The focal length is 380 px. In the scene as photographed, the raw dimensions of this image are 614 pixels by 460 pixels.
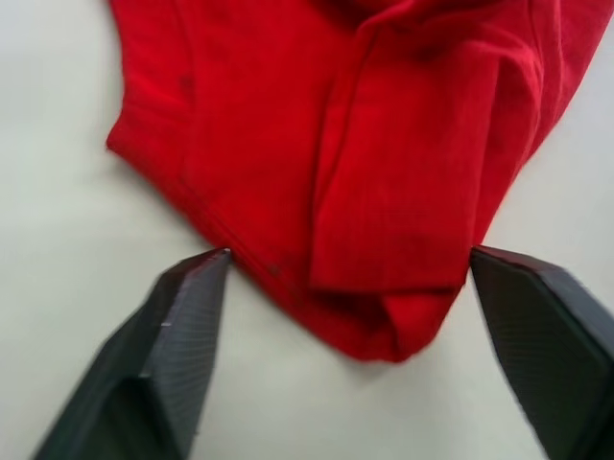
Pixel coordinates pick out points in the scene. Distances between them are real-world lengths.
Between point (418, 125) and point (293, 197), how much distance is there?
40mm

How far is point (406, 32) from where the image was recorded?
0.111m

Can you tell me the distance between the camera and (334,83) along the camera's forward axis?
11.6 cm

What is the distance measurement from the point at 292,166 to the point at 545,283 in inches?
2.75

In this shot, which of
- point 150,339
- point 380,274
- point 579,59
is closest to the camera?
point 150,339

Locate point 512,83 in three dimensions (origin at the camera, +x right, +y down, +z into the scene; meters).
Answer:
(0.059, -0.041, 0.107)

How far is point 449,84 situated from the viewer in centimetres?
10.3

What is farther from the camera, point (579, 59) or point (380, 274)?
point (579, 59)

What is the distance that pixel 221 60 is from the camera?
0.390 ft

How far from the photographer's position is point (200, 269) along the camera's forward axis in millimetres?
79

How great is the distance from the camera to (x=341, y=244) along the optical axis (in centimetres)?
9.4

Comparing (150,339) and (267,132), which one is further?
(267,132)

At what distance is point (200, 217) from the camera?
102mm

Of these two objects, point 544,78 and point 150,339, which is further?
point 544,78

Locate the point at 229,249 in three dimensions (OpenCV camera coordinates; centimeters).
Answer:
(-2.1, 0.6, 10.1)

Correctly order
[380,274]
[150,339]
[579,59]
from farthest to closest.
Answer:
[579,59] > [380,274] > [150,339]

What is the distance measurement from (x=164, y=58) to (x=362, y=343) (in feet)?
0.337

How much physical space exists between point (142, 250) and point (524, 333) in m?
0.093

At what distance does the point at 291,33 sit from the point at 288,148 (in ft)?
0.143

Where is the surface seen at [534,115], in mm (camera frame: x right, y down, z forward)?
(67, -33, 110)

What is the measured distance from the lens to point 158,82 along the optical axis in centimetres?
11.2

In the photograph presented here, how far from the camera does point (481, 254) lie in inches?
3.53

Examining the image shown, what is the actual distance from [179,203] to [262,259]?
0.027 metres
